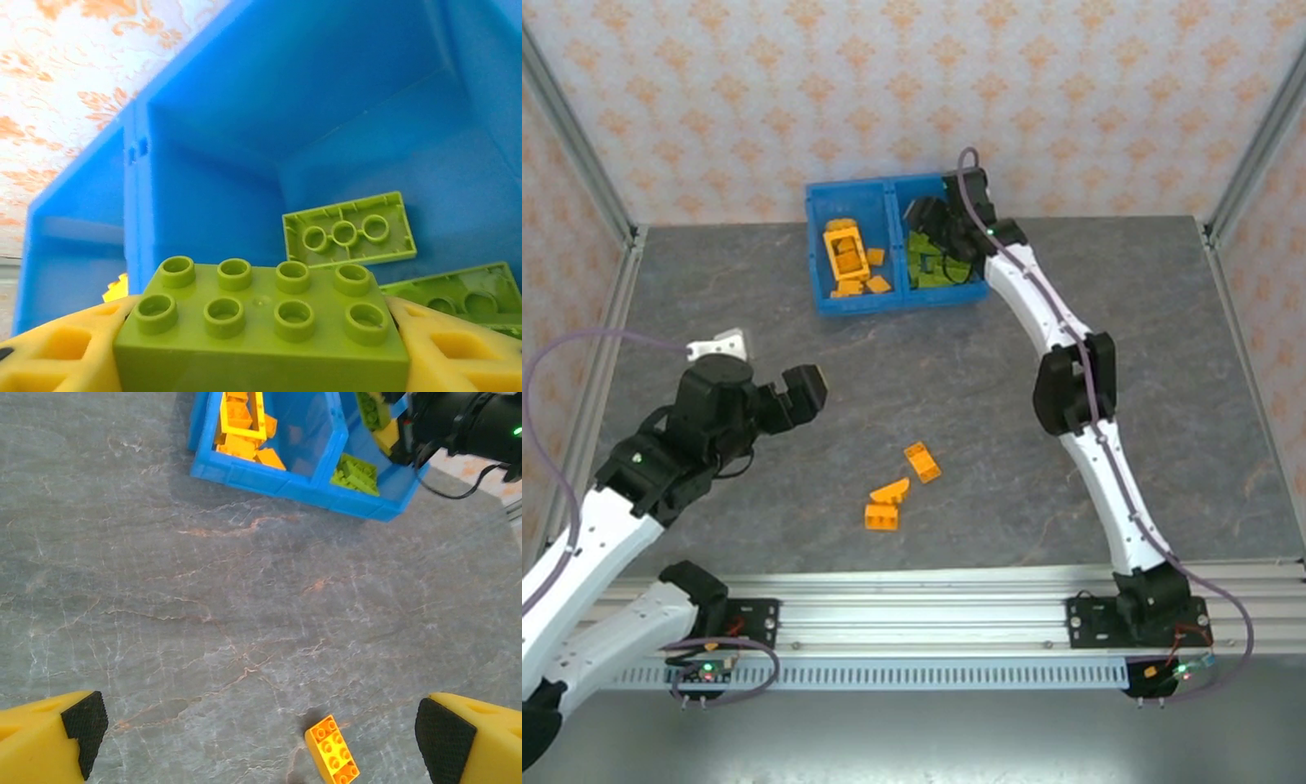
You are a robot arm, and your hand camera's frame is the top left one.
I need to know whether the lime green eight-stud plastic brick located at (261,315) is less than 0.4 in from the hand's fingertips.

no

